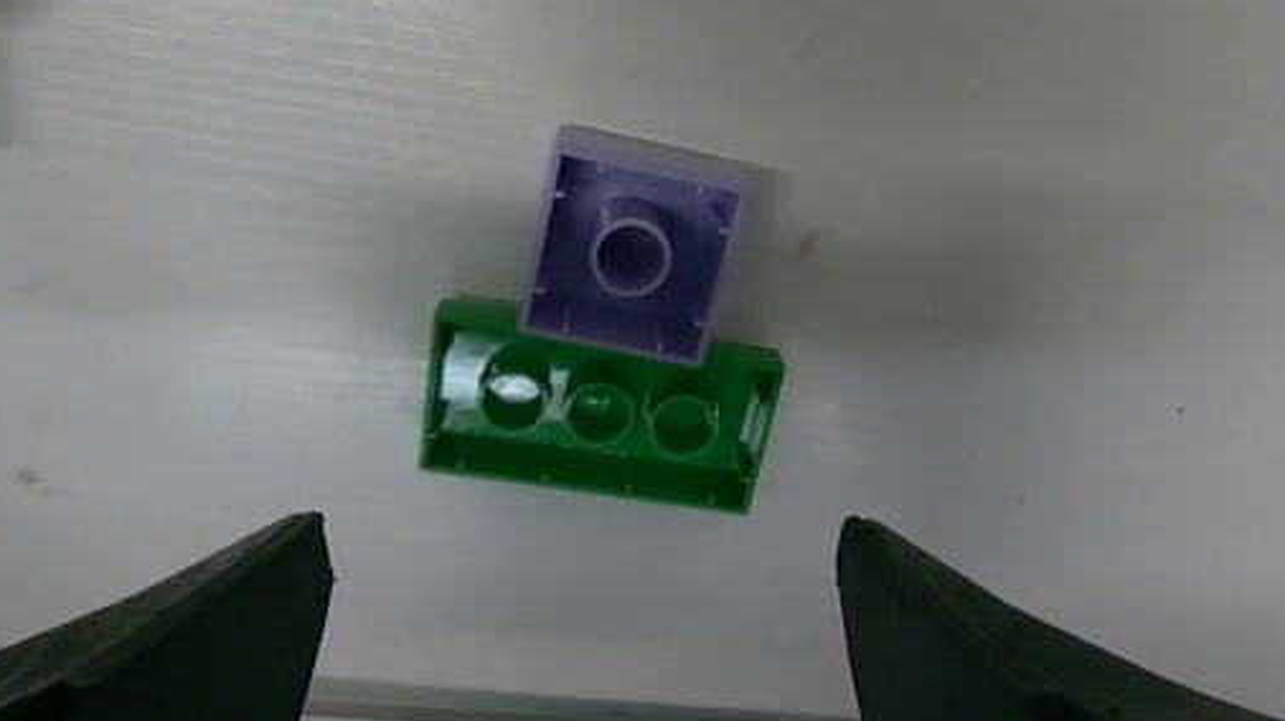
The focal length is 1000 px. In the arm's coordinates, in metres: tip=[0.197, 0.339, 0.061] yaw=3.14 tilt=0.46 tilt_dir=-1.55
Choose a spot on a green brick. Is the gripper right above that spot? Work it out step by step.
Green brick: at (598, 415)
Where the gripper would land: (592, 433)
Error right in the image ≈ 0.001 m
Error up in the image ≈ 0.003 m
Image right, in the arm's axes = (cos(yaw), sin(yaw)) = (cos(3.14), sin(3.14)) = (-1.000, 0.002)
Image up, in the arm's axes = (-sin(yaw), cos(yaw)) = (-0.002, -1.000)
Move = error right × image right + error up × image up = 0.001 × (-1.000, 0.002) + 0.003 × (-0.002, -1.000) = (-0.001, -0.003) m
New position = tip + move = (0.197, 0.339) + (-0.001, -0.003) = (0.196, 0.336) m
Length of the move = √((-0.001)² + (-0.003)²) = 0.003 m
Lined up (within 0.02 m)? 0.003 < 0.02, so yes
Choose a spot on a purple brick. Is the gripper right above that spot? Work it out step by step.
Purple brick: at (636, 247)
Where the gripper would land: (592, 433)
Error right in the image ≈ 0.009 m
Error up in the image ≈ 0.037 m
Image right, in the arm's axes = (cos(yaw), sin(yaw)) = (cos(3.14), sin(3.14)) = (-1.000, 0.002)
Image up, in the arm's axes = (-sin(yaw), cos(yaw)) = (-0.002, -1.000)
Move = error right × image right + error up × image up = 0.009 × (-1.000, 0.002) + 0.037 × (-0.002, -1.000) = (-0.009, -0.037) m
New position = tip + move = (0.197, 0.339) + (-0.009, -0.037) = (0.188, 0.302) m
Length of the move = √((-0.009)² + (-0.037)²) = 0.038 m
Lined up (within 0.02 m)? 0.038 ≥ 0.02, so no
